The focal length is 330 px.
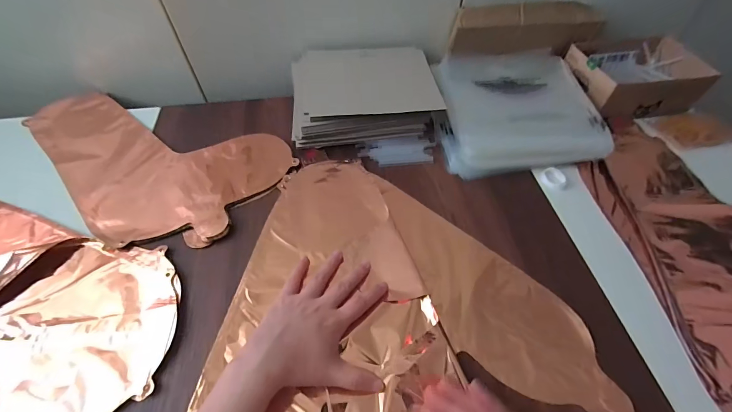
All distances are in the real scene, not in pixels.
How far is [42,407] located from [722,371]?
2.098 ft

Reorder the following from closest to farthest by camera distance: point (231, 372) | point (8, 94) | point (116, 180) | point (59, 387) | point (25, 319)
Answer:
point (231, 372) → point (59, 387) → point (25, 319) → point (116, 180) → point (8, 94)

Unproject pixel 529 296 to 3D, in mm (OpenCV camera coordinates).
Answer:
(181, 100, 365)

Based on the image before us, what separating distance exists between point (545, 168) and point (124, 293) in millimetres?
550

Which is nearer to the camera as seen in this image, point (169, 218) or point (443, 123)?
point (169, 218)

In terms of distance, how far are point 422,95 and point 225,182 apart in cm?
31.5

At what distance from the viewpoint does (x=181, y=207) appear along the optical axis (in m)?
0.43

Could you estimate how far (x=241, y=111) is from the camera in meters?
0.55

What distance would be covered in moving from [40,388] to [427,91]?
565 mm

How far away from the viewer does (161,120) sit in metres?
0.54

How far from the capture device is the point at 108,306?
35.0 cm

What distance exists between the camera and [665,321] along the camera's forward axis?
35.6 cm

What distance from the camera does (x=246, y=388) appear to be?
264 mm

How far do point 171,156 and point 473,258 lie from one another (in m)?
0.45

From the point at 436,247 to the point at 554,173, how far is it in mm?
214

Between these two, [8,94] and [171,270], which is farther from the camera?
[8,94]

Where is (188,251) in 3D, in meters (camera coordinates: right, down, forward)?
(-0.213, 0.054, 0.396)

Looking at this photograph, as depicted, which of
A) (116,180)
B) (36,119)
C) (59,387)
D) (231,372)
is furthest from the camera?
(36,119)

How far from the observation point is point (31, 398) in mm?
300

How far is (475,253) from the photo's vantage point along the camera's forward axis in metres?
0.39

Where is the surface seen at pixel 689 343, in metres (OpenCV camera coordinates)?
(0.331, 0.141, 0.337)

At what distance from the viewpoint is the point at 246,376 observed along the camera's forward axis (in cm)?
26.9

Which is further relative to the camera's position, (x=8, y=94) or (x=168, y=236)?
(x=8, y=94)
